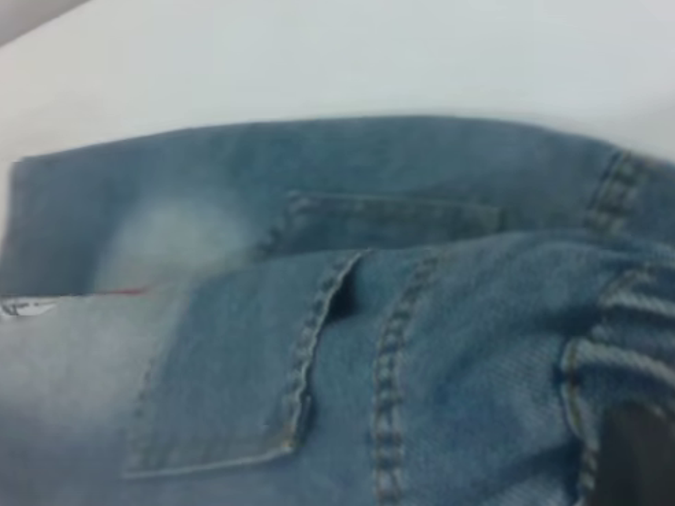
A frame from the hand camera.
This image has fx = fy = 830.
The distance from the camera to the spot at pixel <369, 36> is 33 centimeters.
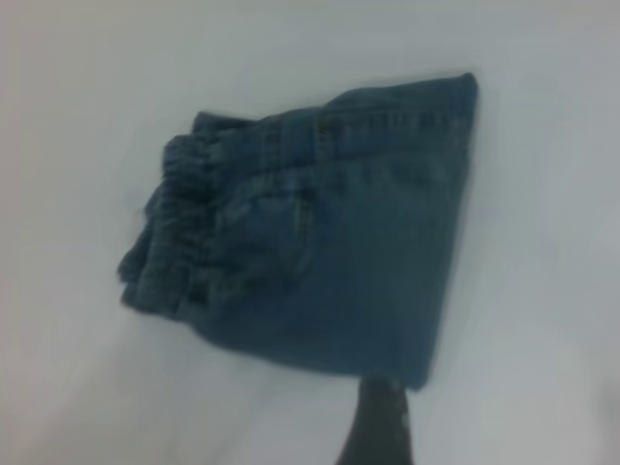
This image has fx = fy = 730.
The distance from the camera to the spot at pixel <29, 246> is 68 centimeters.
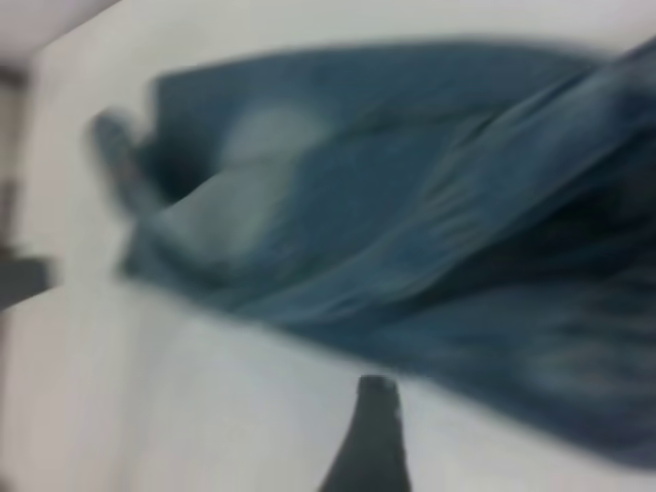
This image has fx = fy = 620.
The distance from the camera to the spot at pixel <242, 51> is 43 centimeters.
